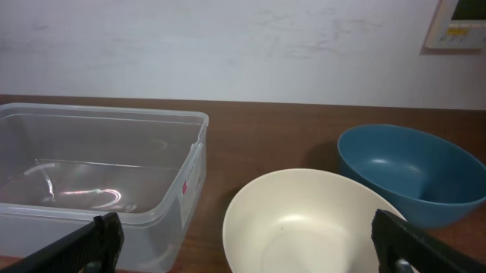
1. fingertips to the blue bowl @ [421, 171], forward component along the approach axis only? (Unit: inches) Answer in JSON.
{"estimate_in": 9.5}
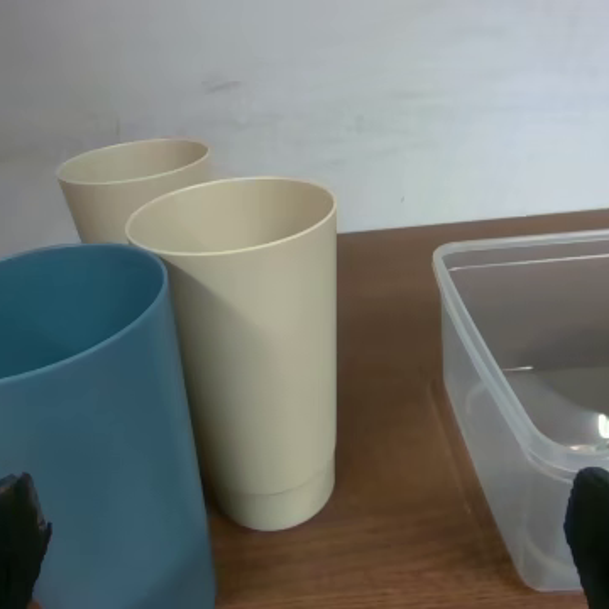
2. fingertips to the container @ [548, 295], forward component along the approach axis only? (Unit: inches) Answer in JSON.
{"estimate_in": 10.2}
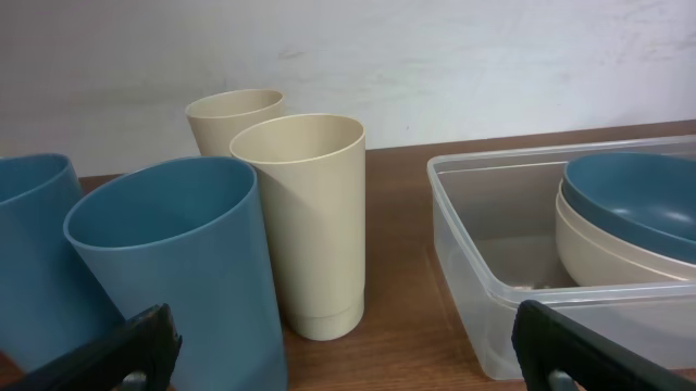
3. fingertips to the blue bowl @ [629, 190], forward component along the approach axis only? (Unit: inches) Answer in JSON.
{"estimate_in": 9.6}
